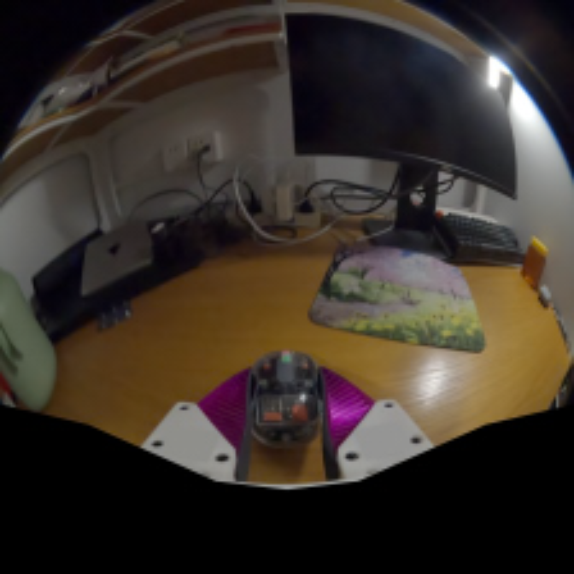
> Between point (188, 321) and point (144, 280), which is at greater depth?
Point (144, 280)
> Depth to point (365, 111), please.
25.3 cm
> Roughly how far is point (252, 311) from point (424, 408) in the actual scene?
24.5 cm
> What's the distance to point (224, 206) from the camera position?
56.8 cm
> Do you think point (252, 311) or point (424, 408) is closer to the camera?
Point (424, 408)
